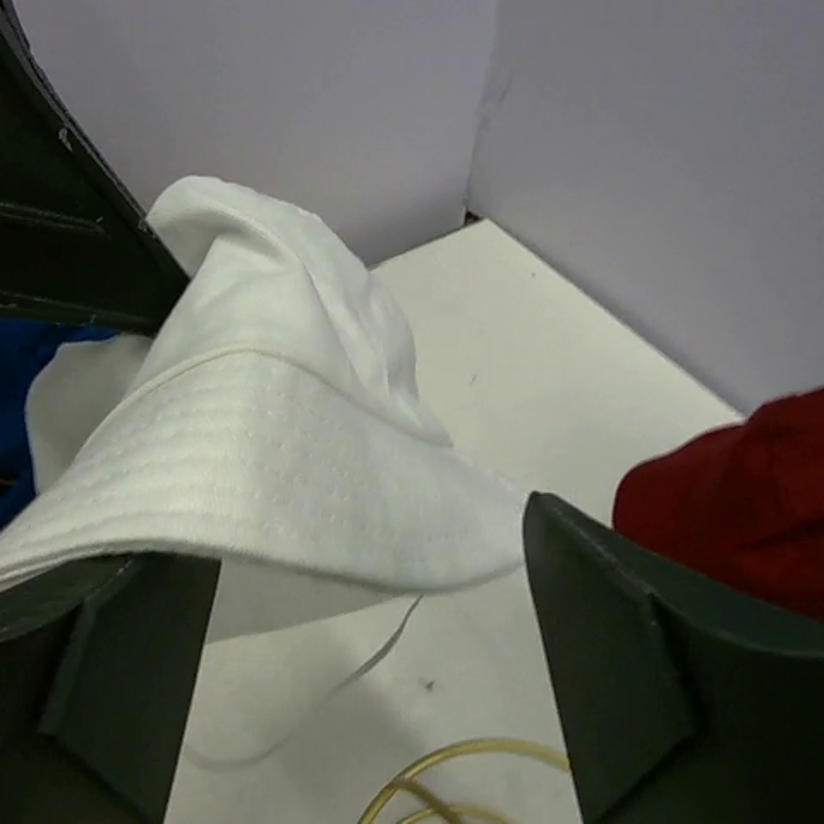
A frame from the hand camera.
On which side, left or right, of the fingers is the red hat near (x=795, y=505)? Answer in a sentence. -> To grasp the red hat near (x=795, y=505), the jaws have to slide right.
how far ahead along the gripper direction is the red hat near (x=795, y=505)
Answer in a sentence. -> Ignoring sideways offset, the red hat near (x=795, y=505) is ahead of the fingertips along the gripper's axis by 105 millimeters.
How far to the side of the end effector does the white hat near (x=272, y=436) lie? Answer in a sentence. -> The lateral shift required before the jaws line up with the white hat near (x=272, y=436) is 17 millimeters to the left.
